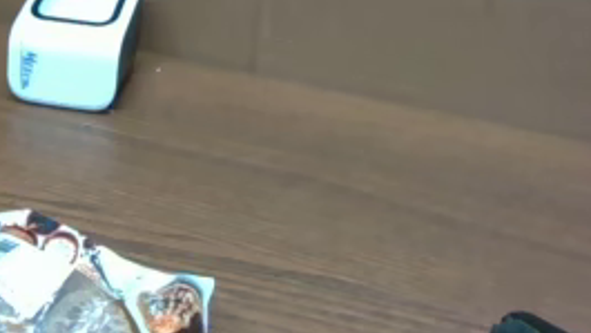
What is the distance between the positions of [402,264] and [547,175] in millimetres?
171

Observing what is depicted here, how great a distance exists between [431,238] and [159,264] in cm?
16.8

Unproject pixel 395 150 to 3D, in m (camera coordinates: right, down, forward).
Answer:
(0.071, -0.013, 0.561)

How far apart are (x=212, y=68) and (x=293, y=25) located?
82 millimetres

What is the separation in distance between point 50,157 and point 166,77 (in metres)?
0.168

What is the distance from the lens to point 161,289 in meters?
0.344

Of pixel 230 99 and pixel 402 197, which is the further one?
pixel 230 99

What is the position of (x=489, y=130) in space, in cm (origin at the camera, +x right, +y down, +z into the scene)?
(14.8, -3.0, 61.3)

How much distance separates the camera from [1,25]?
2.209ft

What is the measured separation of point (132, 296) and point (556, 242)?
27.4cm

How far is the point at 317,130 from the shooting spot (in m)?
0.573

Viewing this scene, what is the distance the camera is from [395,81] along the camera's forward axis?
24.87 inches

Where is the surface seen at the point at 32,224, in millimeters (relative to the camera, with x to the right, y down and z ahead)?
(-136, 31, 363)

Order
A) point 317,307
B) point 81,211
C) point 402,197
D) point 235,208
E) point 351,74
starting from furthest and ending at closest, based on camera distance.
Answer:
1. point 351,74
2. point 402,197
3. point 235,208
4. point 81,211
5. point 317,307

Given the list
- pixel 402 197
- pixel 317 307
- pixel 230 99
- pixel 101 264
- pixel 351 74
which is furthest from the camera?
pixel 351 74

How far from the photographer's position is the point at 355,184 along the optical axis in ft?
1.677

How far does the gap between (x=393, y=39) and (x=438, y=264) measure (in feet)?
0.757

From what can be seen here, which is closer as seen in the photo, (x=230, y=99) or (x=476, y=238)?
(x=476, y=238)

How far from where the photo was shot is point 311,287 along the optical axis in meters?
0.411

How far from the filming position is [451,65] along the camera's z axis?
2.016ft

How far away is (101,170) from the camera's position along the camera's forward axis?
475 mm

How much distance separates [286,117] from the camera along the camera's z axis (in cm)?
58.5

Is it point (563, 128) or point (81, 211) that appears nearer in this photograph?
point (81, 211)
